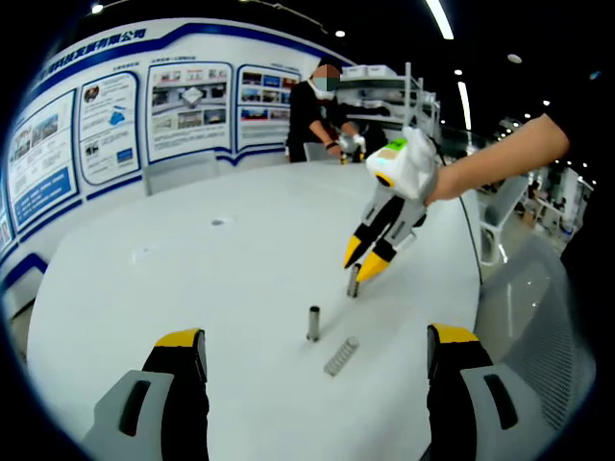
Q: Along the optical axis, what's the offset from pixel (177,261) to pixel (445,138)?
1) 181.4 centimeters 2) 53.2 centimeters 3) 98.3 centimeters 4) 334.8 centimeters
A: 4
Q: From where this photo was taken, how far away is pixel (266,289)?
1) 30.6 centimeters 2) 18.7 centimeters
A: 1
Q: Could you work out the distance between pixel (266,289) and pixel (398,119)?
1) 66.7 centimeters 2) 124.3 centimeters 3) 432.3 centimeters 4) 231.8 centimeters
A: 4
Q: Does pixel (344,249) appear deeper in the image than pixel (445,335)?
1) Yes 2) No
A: 1
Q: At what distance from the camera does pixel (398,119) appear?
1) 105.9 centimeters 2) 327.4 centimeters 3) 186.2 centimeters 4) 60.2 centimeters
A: 3
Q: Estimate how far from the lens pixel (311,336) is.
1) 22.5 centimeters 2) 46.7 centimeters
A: 1
